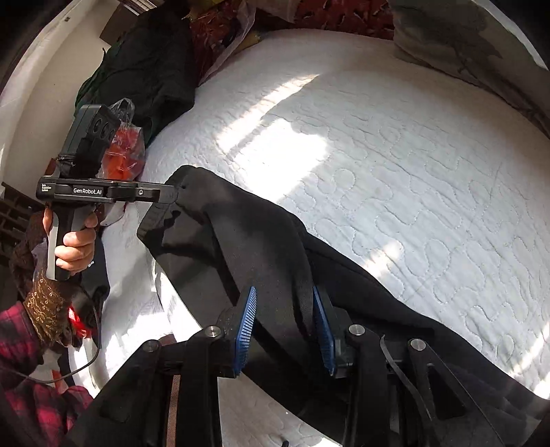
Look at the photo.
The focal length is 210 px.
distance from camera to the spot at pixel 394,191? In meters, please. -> 0.135m
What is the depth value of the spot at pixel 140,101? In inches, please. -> 14.3in
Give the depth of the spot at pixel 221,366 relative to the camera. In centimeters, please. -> 6.0cm
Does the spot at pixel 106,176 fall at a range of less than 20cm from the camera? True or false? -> false
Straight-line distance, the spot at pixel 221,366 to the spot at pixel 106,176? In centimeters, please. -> 50.7cm
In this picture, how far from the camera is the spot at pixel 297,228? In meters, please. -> 0.145m
